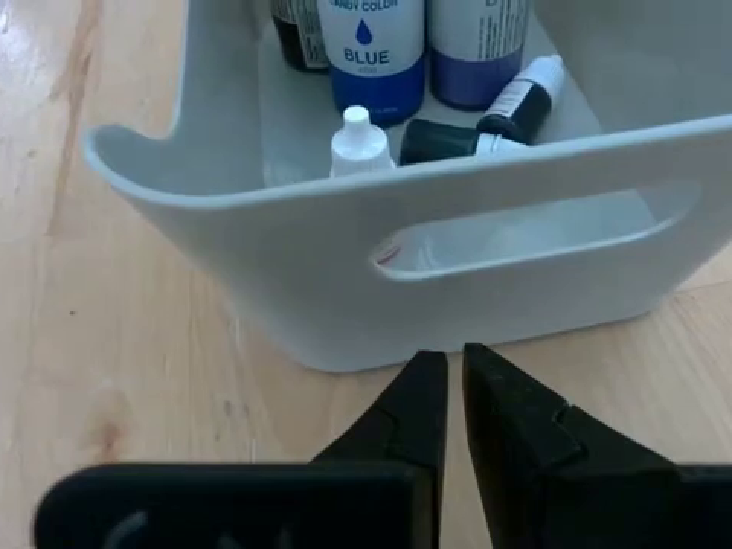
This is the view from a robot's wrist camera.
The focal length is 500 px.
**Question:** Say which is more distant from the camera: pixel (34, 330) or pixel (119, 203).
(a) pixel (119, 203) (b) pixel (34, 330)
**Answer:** (a)

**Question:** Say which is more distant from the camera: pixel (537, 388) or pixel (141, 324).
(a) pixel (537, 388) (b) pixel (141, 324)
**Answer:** (b)

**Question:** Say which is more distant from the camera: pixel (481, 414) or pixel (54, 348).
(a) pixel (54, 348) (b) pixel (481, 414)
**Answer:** (a)

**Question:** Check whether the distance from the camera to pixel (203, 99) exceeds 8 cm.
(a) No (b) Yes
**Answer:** (b)

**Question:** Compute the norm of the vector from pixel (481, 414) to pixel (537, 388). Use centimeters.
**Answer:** 1.2 cm.

